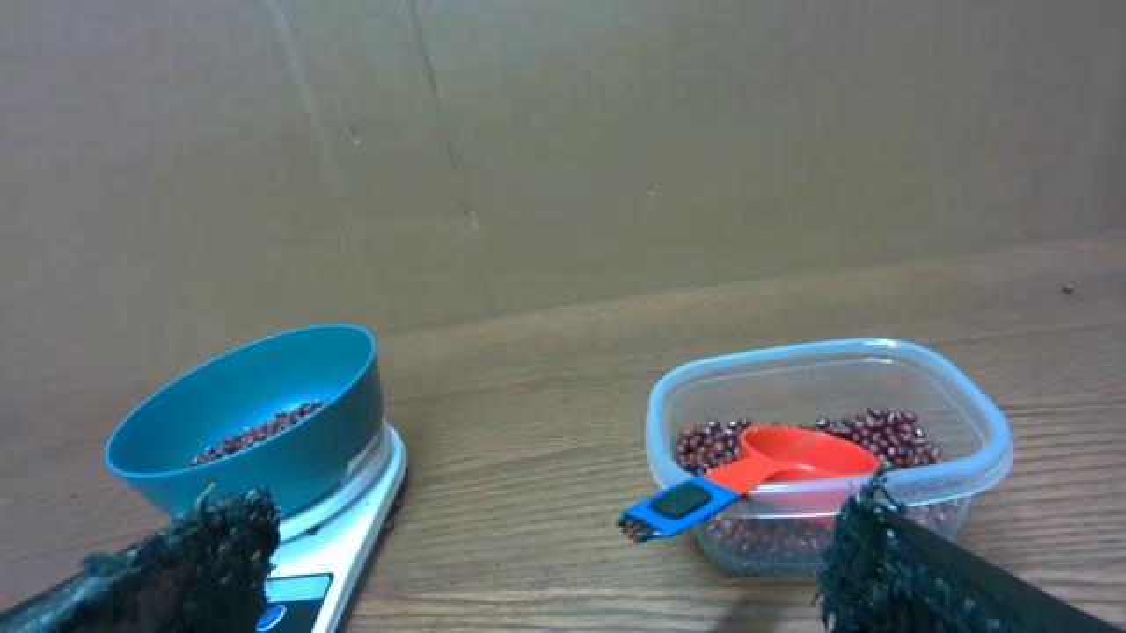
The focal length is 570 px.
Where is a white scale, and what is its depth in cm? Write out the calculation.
Position in the image: (329, 535)
Endpoints: (297, 514), (371, 551)
Size in pixels = √((371 − 297)² + (551 − 514)²) = 83 px
Real size ≈ 5.1 cm
Distance from the camera = focal length × real size ÷ size in pixels = 570 × 5.1 ÷ 83 = 35.0 cm
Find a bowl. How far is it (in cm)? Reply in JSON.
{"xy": [310, 363], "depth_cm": 44.5}
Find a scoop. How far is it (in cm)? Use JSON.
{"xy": [792, 454], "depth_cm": 28.2}
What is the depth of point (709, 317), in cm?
55.0
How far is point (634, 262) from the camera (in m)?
0.61
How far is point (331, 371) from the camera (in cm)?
44.3
